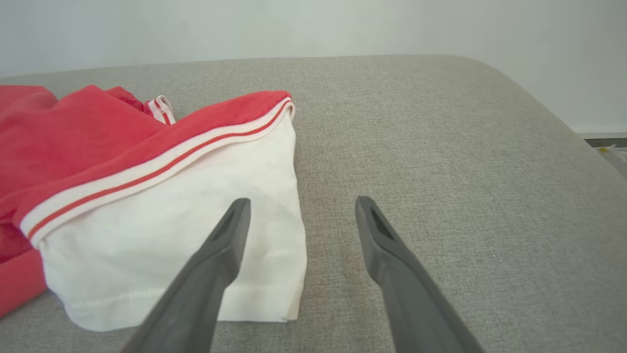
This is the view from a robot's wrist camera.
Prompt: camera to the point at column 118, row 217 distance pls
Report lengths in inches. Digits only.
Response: 5.1

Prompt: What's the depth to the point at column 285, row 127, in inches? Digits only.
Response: 6.5

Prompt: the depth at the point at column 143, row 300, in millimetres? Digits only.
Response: 130

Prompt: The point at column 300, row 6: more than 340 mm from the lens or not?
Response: Yes.

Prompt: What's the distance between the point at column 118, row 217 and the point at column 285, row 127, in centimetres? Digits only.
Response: 10.2

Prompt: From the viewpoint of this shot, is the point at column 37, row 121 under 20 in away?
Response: Yes.

